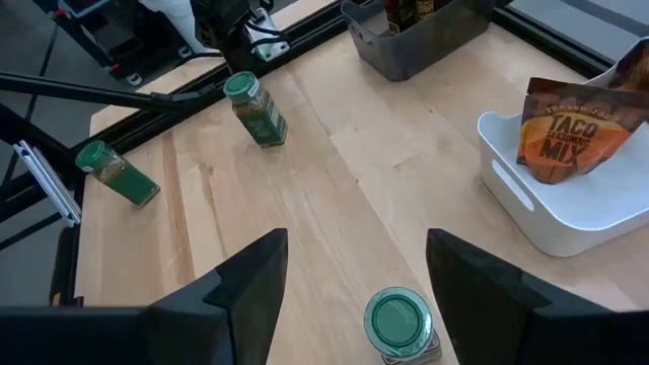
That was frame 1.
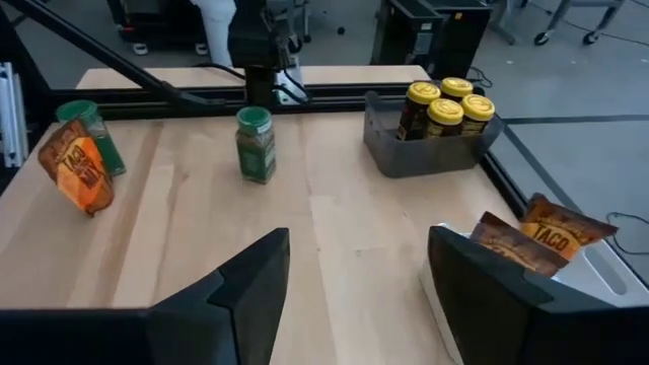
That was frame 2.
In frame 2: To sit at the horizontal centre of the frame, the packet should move right.
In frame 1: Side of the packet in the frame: right.
